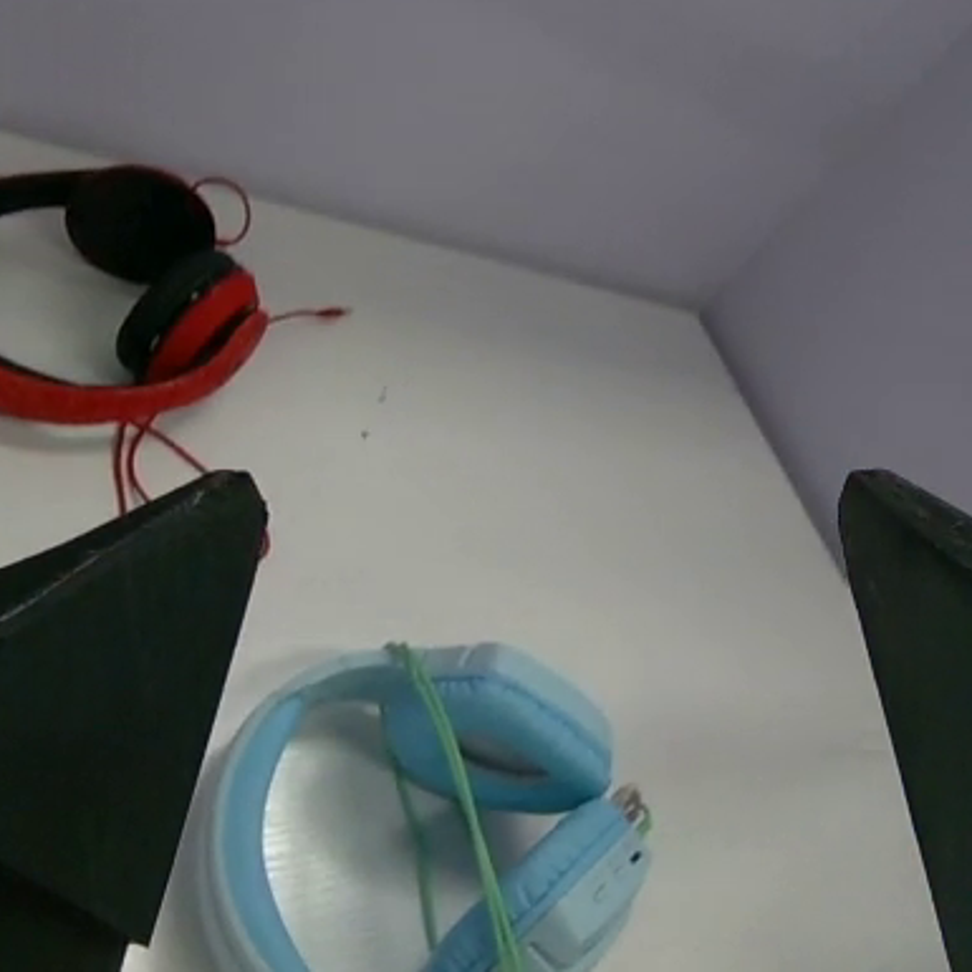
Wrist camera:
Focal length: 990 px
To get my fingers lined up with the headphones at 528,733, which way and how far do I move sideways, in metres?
0.021 metres left to line up with the headphones at 528,733.
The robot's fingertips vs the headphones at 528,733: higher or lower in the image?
In the image, the robot's fingertips appear higher than the headphones at 528,733.
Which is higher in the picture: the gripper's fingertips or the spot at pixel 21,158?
The spot at pixel 21,158 is higher in the picture.
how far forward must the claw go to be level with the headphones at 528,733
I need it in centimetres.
Close to 8.5 centimetres.
